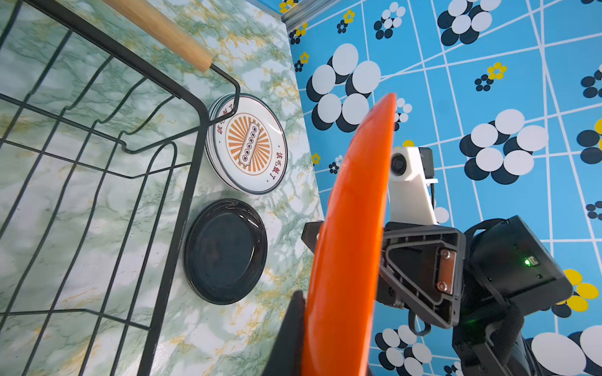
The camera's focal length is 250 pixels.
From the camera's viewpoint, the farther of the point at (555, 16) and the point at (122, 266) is the point at (555, 16).
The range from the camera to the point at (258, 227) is 46 cm.
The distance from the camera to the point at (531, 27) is 41 cm.
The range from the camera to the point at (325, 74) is 67 cm.
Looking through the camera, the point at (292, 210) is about 58 cm away.
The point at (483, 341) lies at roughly 23 cm from the camera.
